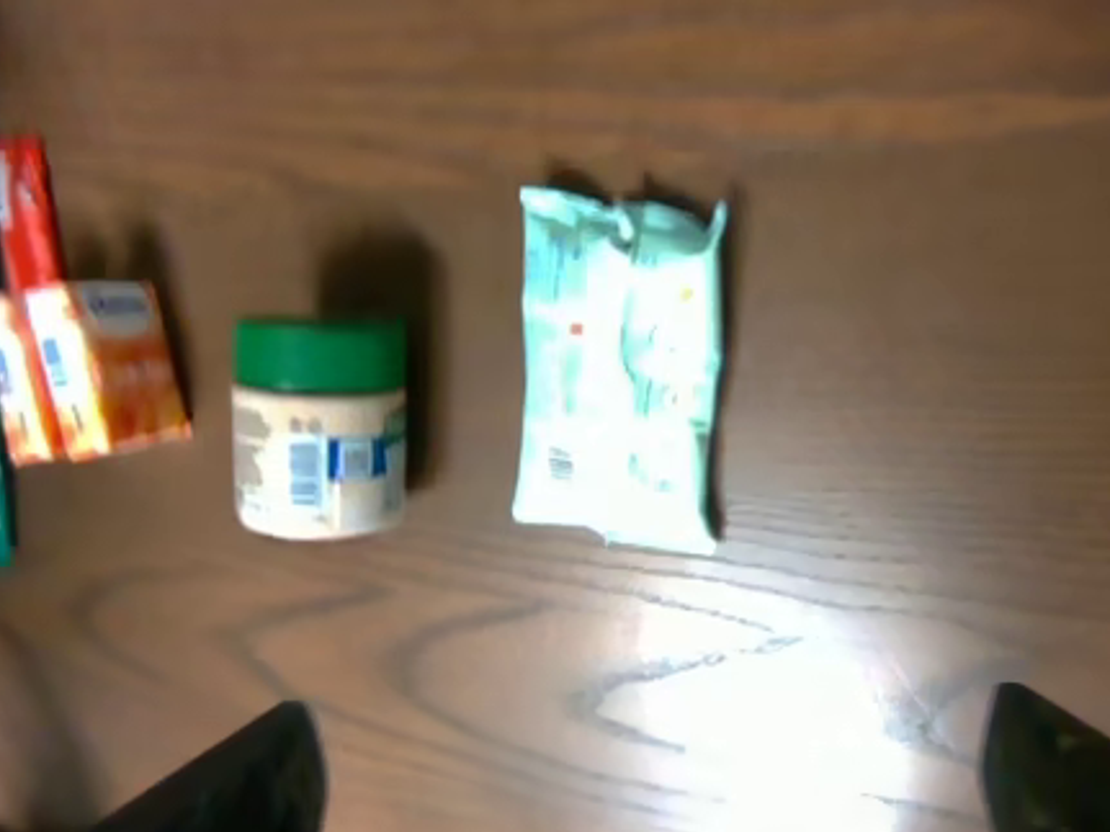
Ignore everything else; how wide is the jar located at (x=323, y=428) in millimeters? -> 63 millimetres
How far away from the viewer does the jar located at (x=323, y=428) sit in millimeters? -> Roughly 311 millimetres.
